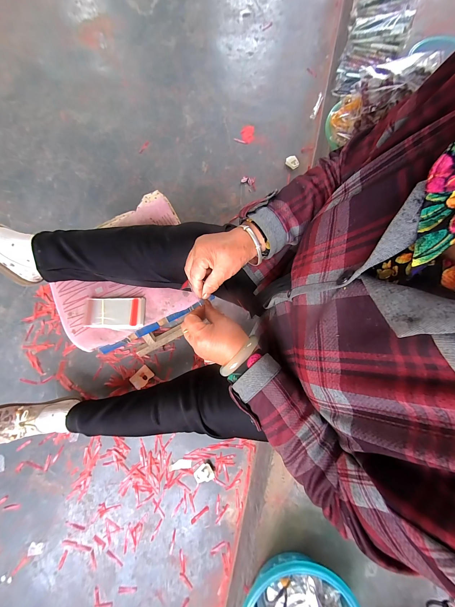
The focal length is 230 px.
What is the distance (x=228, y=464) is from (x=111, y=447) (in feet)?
1.205

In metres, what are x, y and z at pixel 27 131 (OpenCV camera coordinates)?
(-0.861, -0.741, 0.973)

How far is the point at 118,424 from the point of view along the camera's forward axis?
0.570 meters

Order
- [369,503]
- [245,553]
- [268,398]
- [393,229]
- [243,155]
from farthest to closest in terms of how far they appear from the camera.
[243,155] > [245,553] > [268,398] > [369,503] > [393,229]

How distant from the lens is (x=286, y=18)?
1054mm

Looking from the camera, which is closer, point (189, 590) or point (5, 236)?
point (5, 236)

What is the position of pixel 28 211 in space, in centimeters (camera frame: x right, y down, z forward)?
(-77.5, -35.7, 87.8)

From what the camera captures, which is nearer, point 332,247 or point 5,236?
point 332,247

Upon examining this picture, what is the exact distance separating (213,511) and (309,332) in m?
0.725

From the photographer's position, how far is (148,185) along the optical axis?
0.886 metres

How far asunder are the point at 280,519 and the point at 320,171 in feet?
2.258

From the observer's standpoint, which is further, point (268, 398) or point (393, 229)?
point (268, 398)

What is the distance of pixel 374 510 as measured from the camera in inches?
7.95

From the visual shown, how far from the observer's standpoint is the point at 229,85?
38.74 inches

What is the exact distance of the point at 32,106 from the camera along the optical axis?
983 millimetres

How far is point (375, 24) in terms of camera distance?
0.654m

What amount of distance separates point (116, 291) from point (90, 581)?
0.833 meters

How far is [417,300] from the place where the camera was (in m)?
0.149

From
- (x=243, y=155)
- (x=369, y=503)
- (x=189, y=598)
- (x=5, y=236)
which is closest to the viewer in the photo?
(x=369, y=503)

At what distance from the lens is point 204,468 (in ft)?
2.222

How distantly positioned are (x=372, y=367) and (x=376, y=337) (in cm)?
2.7

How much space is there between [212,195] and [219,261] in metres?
0.666

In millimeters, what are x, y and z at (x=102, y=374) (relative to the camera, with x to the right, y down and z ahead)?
(-409, 233, 739)
